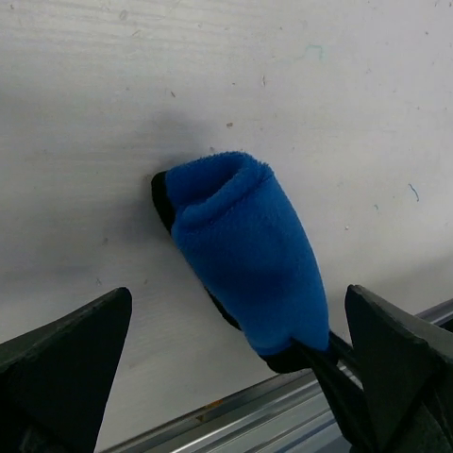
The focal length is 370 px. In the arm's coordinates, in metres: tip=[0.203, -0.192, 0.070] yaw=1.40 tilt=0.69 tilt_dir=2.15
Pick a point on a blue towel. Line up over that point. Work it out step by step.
Blue towel: pixel (226, 211)
Going straight down, the gripper lands at: (213, 266)
Error right in the picture ≈ 0.005 m
Error up in the picture ≈ 0.026 m
Picture right, in the arm's axes = (cos(yaw), sin(yaw)) = (cos(1.40), sin(1.40)) = (0.170, 0.985)
Picture up, in the arm's axes = (-sin(yaw), cos(yaw)) = (-0.985, 0.170)
Move = error right × picture right + error up × picture up = 0.005 × (0.170, 0.985) + 0.026 × (-0.985, 0.170) = (-0.025, 0.009) m
New position = tip + move = (0.203, -0.192) + (-0.025, 0.009) = (0.178, -0.183) m
Distance to move = √((-0.025)² + 0.009²) = 0.027 m
Lined up before moving (within 0.02 m)? 0.027 ≥ 0.02, so no
